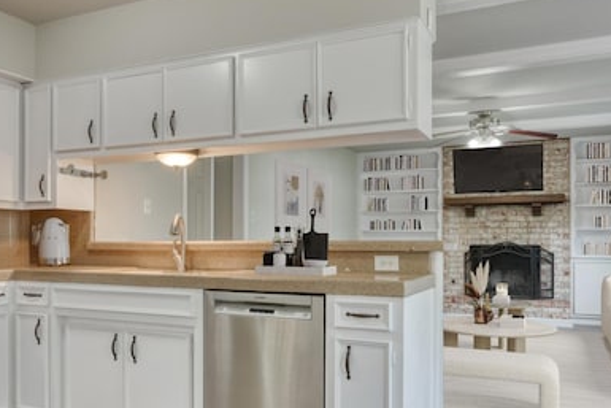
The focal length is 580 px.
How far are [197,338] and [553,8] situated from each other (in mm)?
3138

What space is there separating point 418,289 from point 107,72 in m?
2.31

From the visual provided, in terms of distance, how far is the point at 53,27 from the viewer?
153 inches

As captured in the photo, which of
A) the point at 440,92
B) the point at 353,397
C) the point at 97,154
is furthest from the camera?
the point at 440,92

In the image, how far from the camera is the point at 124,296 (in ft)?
9.98

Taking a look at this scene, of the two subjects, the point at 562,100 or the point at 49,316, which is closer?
the point at 49,316

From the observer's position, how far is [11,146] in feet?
12.4

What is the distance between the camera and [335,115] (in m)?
2.95

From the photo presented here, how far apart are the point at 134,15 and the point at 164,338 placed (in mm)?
1998

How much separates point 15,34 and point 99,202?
1.21m

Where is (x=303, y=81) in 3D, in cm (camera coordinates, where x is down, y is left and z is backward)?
(-63, 1, -304)

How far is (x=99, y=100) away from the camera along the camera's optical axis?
3.60 m

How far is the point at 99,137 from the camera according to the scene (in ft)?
11.7

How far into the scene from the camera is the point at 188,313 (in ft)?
9.43

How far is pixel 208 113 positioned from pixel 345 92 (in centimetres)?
81

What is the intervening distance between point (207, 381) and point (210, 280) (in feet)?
1.66

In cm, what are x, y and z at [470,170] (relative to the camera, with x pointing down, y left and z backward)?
(-48, -245, -876)

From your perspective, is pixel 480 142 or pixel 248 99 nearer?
pixel 248 99

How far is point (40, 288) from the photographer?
3295 mm

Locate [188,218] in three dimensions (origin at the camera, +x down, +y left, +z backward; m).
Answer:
(0.10, 0.77, -3.78)

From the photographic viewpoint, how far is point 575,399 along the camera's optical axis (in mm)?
4171

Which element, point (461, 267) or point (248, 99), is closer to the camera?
point (248, 99)

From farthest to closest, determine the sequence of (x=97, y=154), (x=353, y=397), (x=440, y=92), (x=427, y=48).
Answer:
(x=440, y=92), (x=97, y=154), (x=427, y=48), (x=353, y=397)
